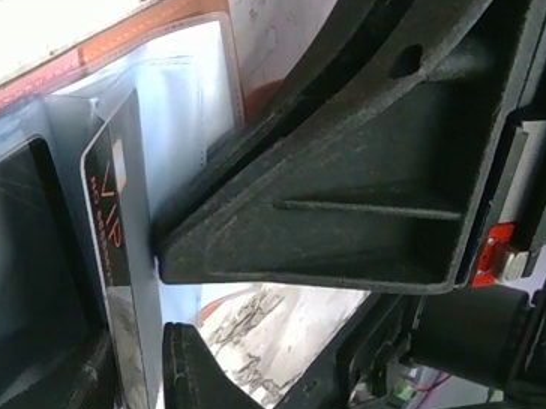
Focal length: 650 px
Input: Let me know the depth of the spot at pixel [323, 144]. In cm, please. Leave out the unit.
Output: 16.6
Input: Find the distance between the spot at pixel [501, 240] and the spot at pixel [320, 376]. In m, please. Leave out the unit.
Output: 0.173
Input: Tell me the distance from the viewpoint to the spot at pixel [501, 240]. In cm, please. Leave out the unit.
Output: 18.7
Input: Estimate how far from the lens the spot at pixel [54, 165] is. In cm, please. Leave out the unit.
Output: 14.6
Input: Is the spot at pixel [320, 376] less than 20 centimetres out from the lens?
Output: No
